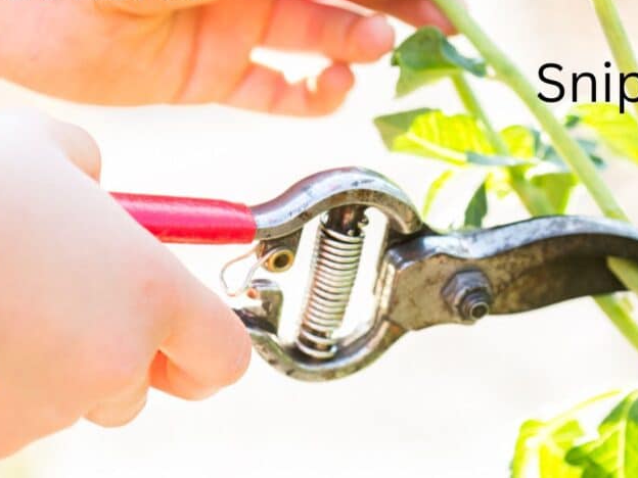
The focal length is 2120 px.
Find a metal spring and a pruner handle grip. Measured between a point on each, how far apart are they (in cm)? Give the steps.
Metal spring: pixel (331, 279), depth ≈ 55.1 cm
Pruner handle grip: pixel (190, 218), depth ≈ 52.8 cm
Offset across the image ≈ 4.0 cm
Depth offset = 55.1 − 52.8 = 2.3 cm
Distance = √(offset across the image² + depth offset²) = √(4.0² + 2.3²) = 4.6 cm
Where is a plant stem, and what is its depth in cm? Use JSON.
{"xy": [490, 56], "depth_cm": 57.7}
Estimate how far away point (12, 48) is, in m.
0.669
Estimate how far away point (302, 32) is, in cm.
70.2
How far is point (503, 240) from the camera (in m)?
0.566
